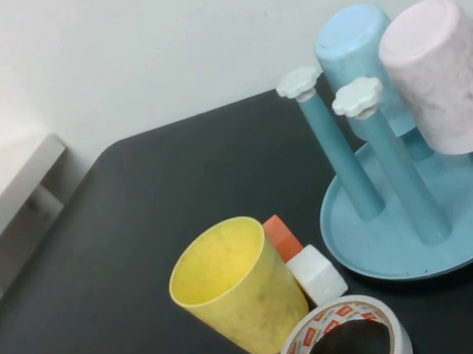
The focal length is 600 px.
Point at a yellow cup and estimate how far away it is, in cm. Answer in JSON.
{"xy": [260, 303], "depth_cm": 37.7}
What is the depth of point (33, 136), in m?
0.882
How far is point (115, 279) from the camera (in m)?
0.578
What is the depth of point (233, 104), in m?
0.720
